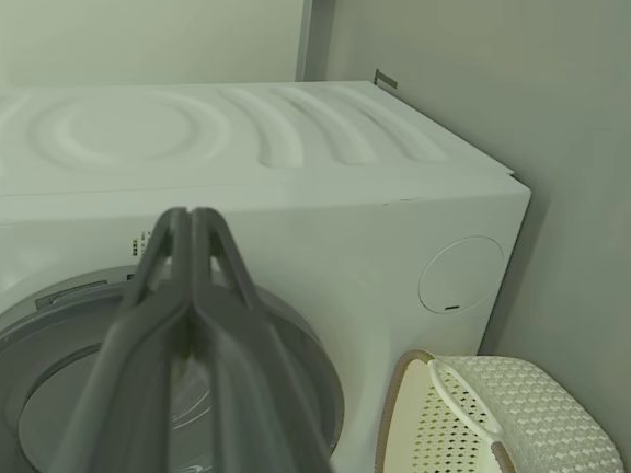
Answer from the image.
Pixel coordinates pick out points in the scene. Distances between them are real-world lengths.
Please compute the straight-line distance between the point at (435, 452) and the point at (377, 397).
About 11.8 centimetres.
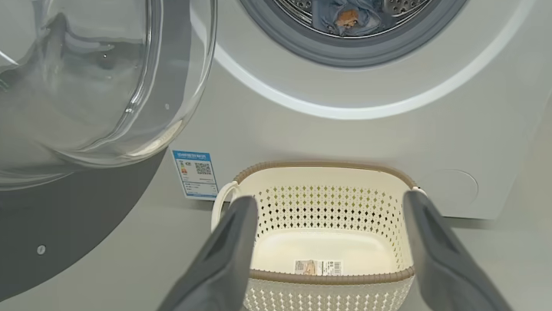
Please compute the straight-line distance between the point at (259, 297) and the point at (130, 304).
About 23.1 centimetres.
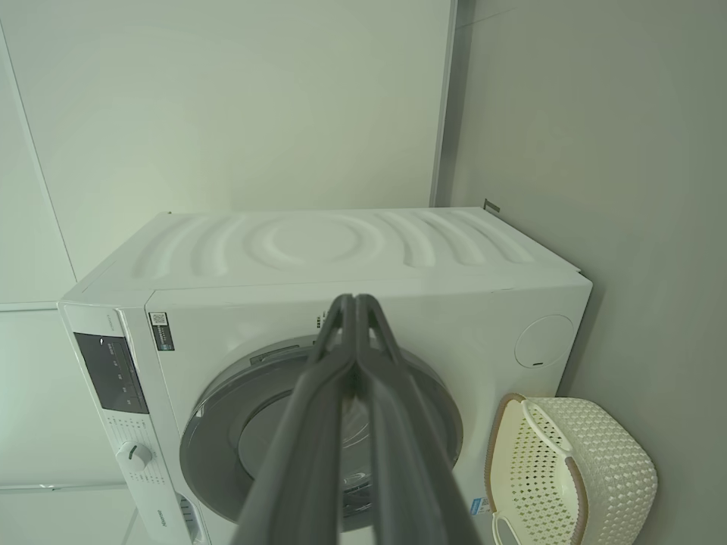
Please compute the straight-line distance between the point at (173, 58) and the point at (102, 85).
About 17.7 centimetres.
